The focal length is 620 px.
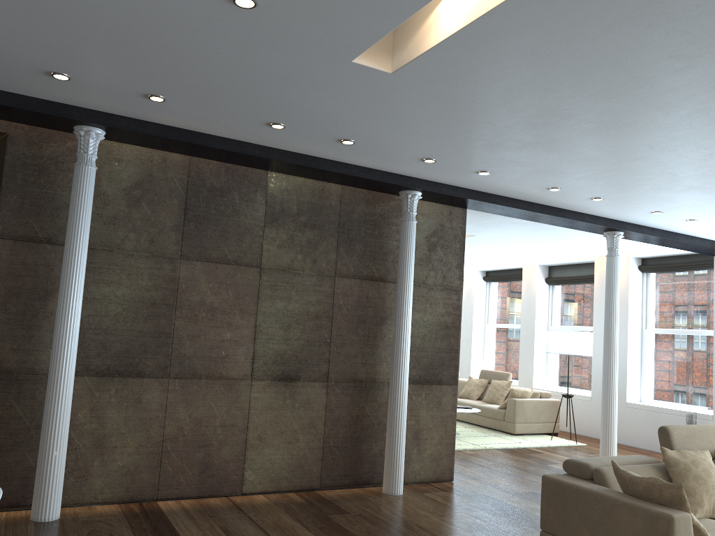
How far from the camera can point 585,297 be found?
11184 mm

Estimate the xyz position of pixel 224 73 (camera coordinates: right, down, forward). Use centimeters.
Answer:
(-81, -119, 378)

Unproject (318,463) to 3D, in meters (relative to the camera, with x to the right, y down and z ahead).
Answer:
(-0.37, 1.82, 5.75)

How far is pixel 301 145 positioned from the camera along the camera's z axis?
515 centimetres

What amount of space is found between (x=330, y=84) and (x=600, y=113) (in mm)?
1752

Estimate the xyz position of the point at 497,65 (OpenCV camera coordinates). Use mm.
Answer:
(773, -1117, 3420)

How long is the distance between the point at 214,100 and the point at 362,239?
2.32 meters

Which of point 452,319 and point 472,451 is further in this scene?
point 472,451

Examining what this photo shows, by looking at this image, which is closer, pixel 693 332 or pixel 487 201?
pixel 487 201

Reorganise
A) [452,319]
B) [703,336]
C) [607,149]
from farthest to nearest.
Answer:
[703,336] > [452,319] > [607,149]

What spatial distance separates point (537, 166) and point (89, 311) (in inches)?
153

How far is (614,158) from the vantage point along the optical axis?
4.94 metres

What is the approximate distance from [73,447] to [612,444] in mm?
5726

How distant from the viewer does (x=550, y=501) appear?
421 centimetres

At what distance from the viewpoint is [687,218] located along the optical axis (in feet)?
22.7

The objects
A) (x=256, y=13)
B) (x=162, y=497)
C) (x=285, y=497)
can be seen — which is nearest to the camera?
(x=256, y=13)

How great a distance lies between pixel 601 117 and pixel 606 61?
2.83 ft

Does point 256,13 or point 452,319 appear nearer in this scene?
point 256,13

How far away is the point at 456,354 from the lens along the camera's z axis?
21.6 feet

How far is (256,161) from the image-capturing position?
5360 millimetres

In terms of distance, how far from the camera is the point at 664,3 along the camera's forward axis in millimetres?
2702

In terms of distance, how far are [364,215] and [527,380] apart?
6.92 metres

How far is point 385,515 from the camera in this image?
511cm
